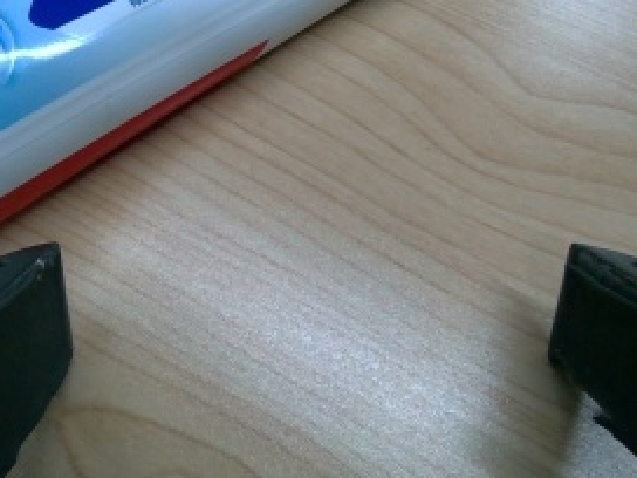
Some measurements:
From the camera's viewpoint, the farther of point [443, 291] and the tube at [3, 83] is point [443, 291].
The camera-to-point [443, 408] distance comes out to 9.8 cm.
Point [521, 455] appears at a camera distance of 9.5 cm.
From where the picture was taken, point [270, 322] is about 10.1 cm away.
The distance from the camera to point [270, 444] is 9.2 cm.
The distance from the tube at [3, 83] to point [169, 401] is 6.6 cm.
